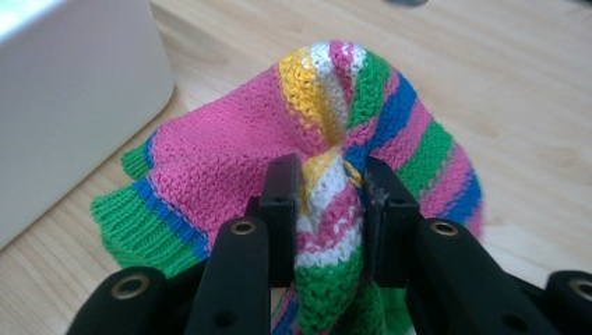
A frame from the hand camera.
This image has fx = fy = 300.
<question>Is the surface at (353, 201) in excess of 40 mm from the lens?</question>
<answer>yep</answer>
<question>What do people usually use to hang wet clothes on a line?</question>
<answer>clothespins</answer>
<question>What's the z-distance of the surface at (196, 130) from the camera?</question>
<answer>133 mm</answer>
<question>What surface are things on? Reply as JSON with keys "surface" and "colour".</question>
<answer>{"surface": "wood-grain tabletop", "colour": "light beige"}</answer>
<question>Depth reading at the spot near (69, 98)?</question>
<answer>143 mm</answer>
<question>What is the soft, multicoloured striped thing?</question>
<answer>a knitted fabric item</answer>
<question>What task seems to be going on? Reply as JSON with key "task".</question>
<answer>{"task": "gripping a striped knitted item"}</answer>
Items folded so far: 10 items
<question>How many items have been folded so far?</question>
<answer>10 items</answer>
